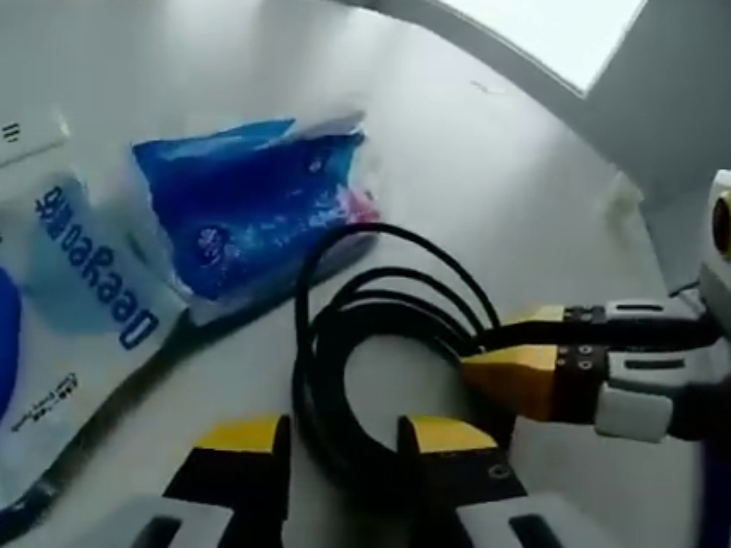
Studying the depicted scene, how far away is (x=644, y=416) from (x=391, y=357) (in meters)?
0.117

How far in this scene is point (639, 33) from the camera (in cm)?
107.4

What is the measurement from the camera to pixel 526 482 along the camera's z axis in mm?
154

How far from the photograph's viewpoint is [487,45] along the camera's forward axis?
1622 millimetres

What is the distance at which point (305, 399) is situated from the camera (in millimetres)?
142

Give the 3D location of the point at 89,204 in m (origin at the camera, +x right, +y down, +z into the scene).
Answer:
(-0.124, -0.029, 0.127)

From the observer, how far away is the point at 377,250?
21.4 cm

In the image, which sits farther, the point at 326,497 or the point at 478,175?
the point at 478,175

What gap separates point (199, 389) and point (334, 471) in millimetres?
62

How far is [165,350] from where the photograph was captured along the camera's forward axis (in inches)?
5.22

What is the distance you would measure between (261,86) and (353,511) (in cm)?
33.0

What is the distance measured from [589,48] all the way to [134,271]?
6.703 feet

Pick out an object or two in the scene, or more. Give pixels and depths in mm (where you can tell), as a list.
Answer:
- blue tissue pack (250, 202): 163 mm
- coiled black cable (320, 358)
- white table (175, 50): 293 mm

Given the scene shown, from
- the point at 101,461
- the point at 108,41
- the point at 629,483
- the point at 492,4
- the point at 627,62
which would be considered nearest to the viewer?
the point at 101,461

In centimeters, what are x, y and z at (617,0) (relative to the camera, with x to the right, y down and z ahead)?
(125.8, -130.3, 107.3)

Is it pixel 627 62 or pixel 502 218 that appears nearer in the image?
pixel 502 218

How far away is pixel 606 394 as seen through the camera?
100 millimetres

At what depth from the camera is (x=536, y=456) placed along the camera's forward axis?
0.166m
